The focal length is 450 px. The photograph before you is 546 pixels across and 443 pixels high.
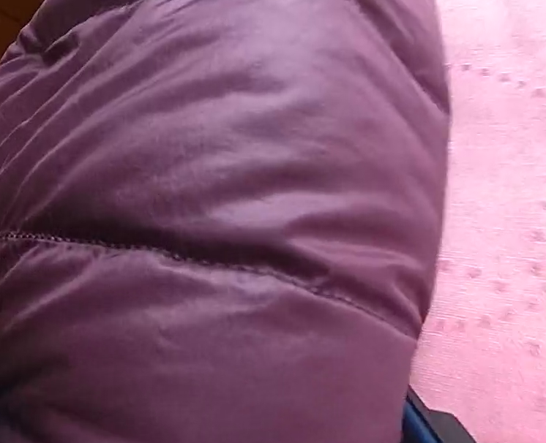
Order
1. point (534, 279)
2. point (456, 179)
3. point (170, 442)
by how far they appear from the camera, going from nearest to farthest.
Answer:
point (170, 442)
point (534, 279)
point (456, 179)

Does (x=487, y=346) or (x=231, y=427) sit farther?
(x=487, y=346)

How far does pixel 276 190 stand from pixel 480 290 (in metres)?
0.078

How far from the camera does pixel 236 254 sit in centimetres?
8.3

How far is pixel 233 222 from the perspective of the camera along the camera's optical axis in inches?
3.30

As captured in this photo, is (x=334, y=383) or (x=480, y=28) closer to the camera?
(x=334, y=383)

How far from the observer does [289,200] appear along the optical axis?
0.286 ft

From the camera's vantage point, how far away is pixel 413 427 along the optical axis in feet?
0.317

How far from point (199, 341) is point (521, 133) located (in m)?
0.125

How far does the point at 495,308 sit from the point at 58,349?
0.116m

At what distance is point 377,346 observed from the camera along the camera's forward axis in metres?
0.093

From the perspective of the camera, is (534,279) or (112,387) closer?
(112,387)

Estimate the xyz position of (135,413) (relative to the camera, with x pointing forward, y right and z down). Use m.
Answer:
(0.074, -0.024, 0.035)

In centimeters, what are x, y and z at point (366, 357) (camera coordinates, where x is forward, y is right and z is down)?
(9.0, 2.0, 2.8)

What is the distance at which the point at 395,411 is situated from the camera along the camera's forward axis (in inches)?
3.79

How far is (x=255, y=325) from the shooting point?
0.260 ft

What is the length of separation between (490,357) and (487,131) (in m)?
0.075

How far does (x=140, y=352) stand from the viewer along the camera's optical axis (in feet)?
0.252

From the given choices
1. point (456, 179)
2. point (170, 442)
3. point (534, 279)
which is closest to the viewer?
point (170, 442)

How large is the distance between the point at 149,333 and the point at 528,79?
150 mm

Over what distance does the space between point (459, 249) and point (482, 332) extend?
28 mm

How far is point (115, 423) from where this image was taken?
74 millimetres

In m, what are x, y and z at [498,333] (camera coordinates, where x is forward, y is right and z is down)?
(0.116, 0.067, 0.030)
